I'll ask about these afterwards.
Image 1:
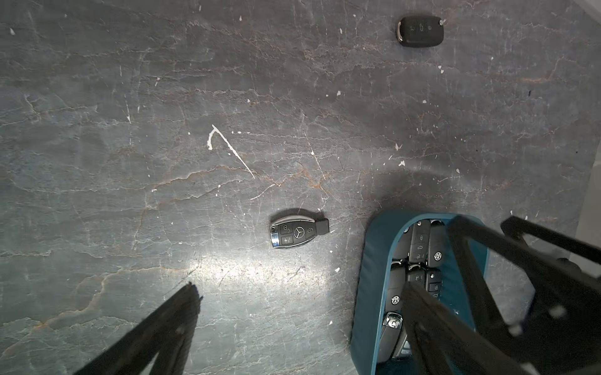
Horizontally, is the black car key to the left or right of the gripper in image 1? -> right
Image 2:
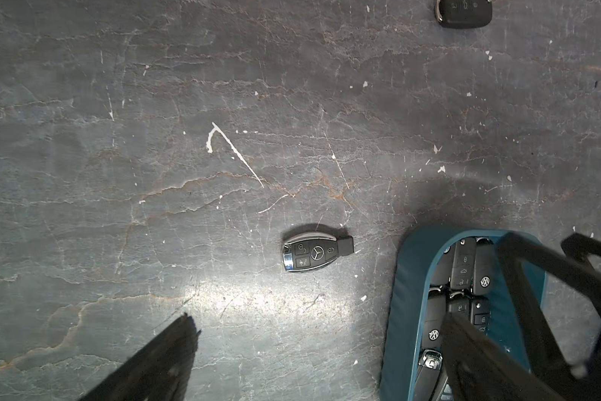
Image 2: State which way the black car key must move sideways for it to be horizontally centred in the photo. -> left
